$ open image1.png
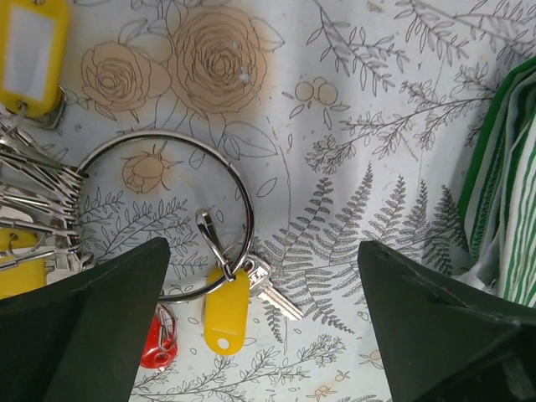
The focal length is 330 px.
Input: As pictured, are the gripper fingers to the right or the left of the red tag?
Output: right
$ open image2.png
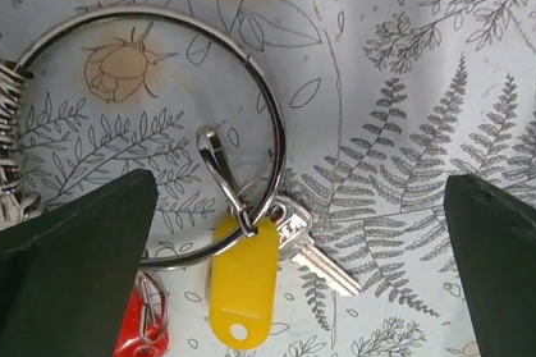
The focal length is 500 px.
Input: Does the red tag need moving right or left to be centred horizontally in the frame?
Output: right
